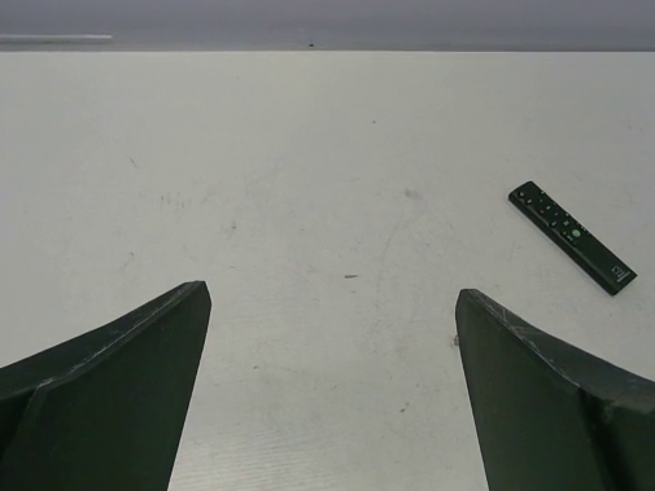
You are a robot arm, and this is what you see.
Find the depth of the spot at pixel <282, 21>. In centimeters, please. 67.9 cm
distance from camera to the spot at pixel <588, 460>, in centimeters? 6.7 cm
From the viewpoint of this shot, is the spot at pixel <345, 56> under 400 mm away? nope
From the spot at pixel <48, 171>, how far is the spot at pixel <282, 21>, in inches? 14.0 in
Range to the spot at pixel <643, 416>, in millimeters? 57 mm
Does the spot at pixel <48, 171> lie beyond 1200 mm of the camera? nope
